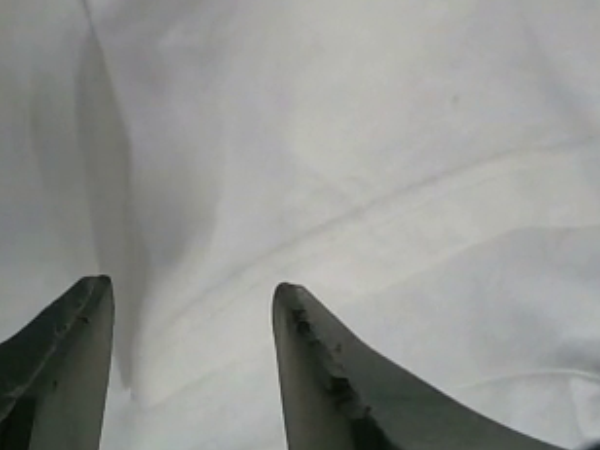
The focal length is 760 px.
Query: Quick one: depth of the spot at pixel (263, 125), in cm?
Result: Looks like 18.1 centimeters.
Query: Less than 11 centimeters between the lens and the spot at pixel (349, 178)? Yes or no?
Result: no
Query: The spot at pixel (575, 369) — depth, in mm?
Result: I'd say 280 millimeters.
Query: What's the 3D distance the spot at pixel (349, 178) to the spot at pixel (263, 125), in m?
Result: That's roughly 0.031 meters.
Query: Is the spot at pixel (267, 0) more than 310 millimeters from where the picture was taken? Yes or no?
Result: no
